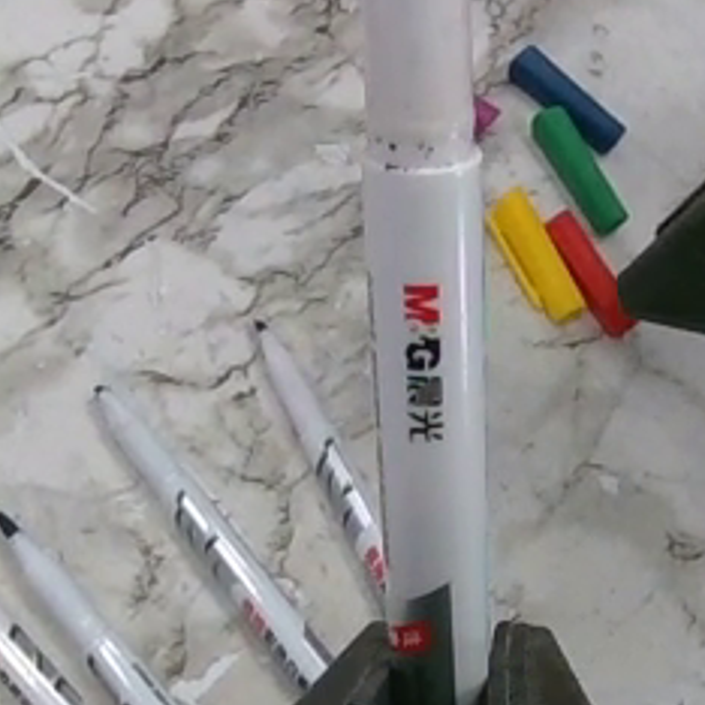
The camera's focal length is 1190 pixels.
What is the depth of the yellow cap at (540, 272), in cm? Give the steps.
Actual span ~ 4.1 cm
Opposite edges: (500, 199), (567, 321)
Span in pixels = sqrt((567 - 500)**2 + (321 - 199)**2) = 139 px
Depth = focal length * actual span / span in pixels = 1190 * 4.1 / 139 = 35.1 cm
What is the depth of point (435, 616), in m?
0.116
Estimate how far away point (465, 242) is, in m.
0.097
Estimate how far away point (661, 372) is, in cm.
36.3
